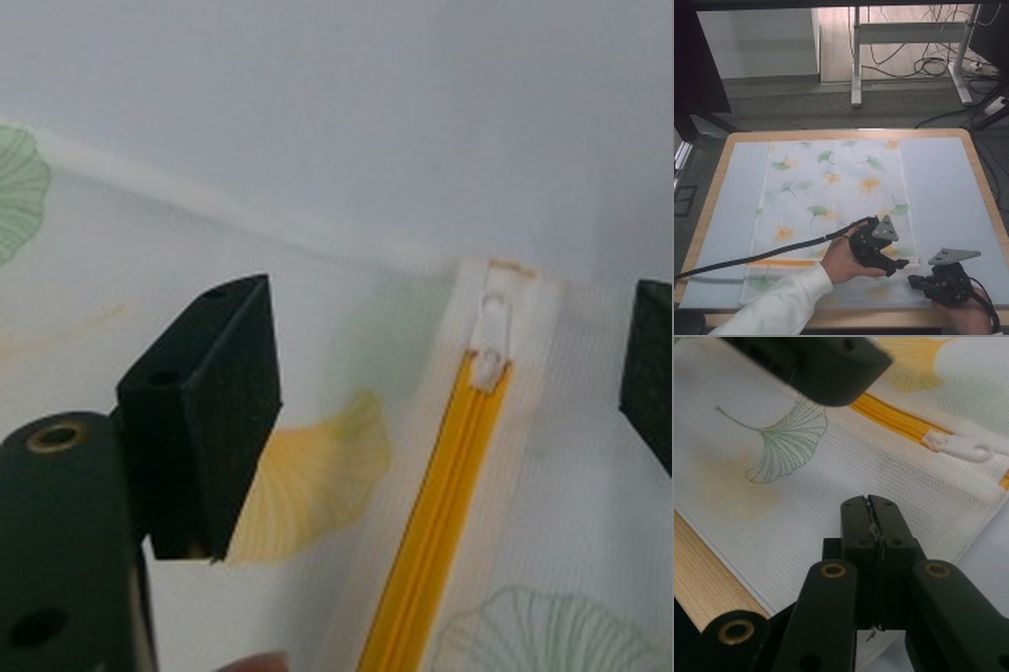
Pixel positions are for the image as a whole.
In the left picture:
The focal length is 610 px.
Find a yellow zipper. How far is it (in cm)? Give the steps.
Location: (435, 533)
Edge pixels: (412, 509), (462, 526)
Span in pixels = sqrt((462 - 412)^2 + (526 - 509)^2) = 53 px
True span ≈ 1.2 cm
Depth = focal length * true span / span in pixels = 610 * 1.2 / 53 = 13.8 cm
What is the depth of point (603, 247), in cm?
17.5
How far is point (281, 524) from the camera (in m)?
0.133
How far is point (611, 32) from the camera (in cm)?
21.9
